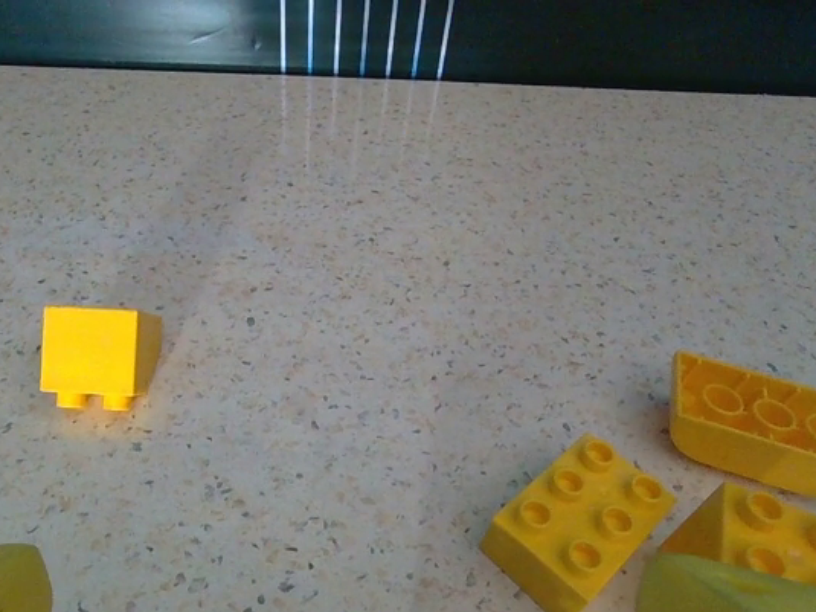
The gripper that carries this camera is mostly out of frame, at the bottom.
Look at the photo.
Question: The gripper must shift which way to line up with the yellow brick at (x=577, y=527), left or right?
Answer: To reach the yellow brick at (x=577, y=527), the hand has to go right.

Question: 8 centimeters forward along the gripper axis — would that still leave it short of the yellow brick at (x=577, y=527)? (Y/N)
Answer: N

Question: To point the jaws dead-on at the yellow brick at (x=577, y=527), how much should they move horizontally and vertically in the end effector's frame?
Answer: The sideways and vertical offset from the gripper's axis to the yellow brick at (x=577, y=527) is 6.6 centimeters right and 4.2 centimeters down.

